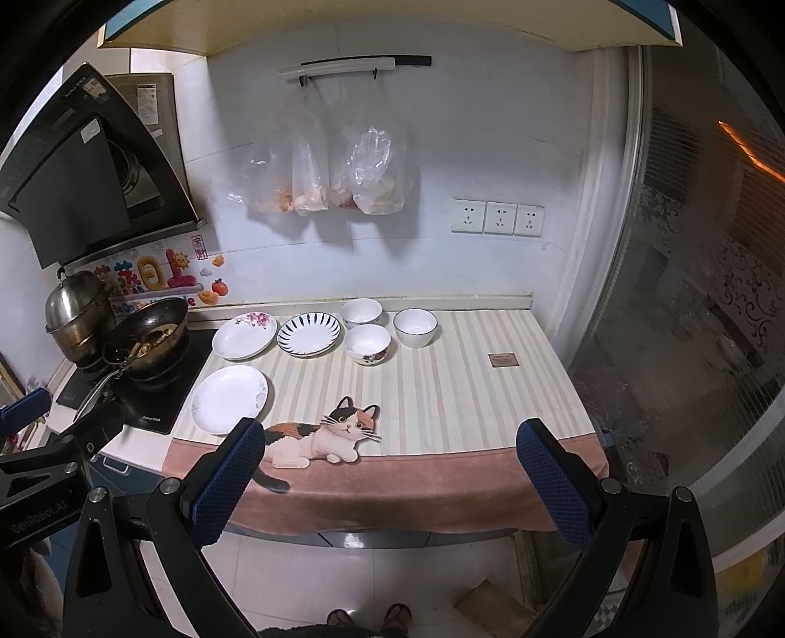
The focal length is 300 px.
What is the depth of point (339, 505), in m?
0.506
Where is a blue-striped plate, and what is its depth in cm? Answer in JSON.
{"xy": [307, 334], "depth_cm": 85.4}
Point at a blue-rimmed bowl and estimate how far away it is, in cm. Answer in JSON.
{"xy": [416, 328], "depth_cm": 82.9}
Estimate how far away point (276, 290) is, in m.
0.886
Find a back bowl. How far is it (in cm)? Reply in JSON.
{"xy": [362, 313], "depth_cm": 84.8}
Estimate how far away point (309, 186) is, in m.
0.590
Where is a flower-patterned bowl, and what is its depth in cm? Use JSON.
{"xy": [368, 343], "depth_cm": 78.8}
